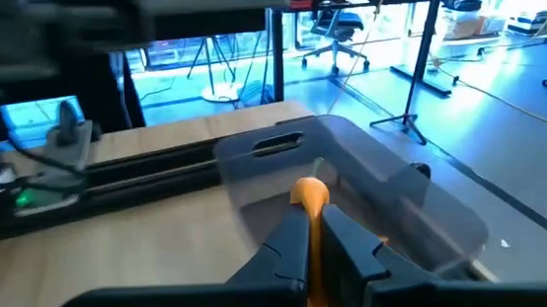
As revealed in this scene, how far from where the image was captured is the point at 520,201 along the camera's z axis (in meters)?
1.531

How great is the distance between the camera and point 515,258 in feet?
4.125

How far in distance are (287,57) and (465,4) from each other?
83.99 inches

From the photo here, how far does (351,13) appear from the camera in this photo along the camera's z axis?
308.9 cm

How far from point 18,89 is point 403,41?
3.644 metres

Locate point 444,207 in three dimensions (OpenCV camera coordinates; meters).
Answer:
(0.132, 0.042, 0.240)

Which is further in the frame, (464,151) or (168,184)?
(464,151)

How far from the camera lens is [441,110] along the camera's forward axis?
7.875 ft

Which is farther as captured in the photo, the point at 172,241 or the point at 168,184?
the point at 168,184

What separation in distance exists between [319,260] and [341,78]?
3.079 m

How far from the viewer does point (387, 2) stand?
198.1 centimetres

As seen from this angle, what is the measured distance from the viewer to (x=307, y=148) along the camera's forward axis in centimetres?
35.1

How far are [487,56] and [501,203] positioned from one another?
262.8 cm

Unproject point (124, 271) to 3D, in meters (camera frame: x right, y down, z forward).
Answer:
(-0.126, 0.101, 0.274)

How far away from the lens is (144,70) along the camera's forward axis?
3.086 metres

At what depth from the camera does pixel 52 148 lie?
1.310 ft

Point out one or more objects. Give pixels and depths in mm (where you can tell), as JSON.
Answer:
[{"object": "clear-grey bin", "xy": [381, 198]}, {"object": "orange carrot", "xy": [310, 194], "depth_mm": 101}]

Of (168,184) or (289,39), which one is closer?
(168,184)
